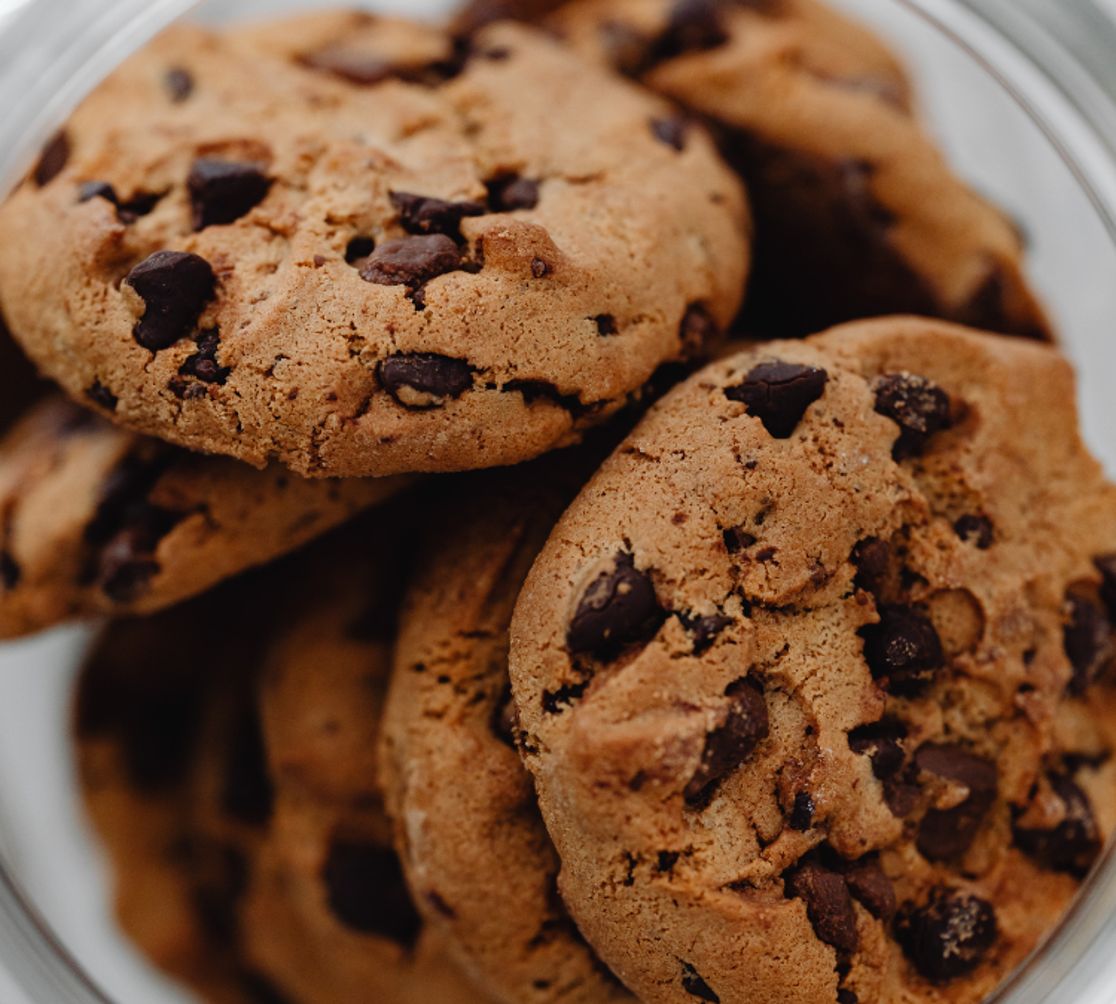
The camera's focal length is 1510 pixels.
Along the camera's viewing axis, the chocolate chip seen at (731, 738) is eleven centimetres out.
The object referred to as the chocolate chip seen at (731, 738) is roughly one centimetre long.
